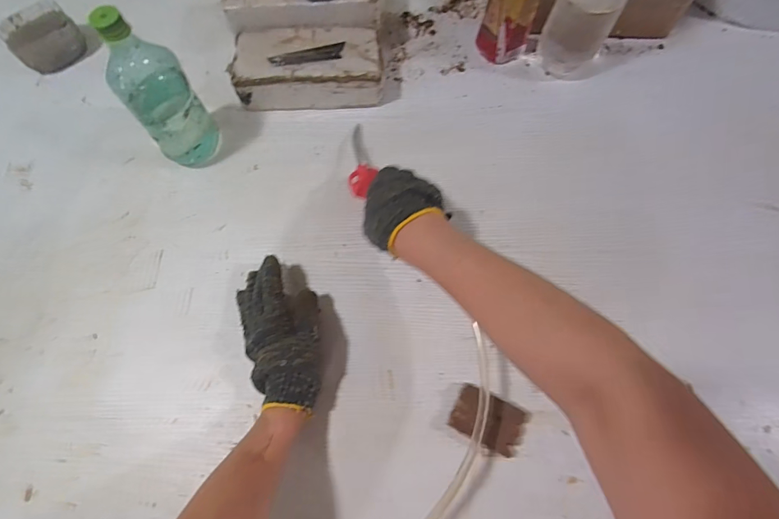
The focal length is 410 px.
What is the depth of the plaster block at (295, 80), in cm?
58.9
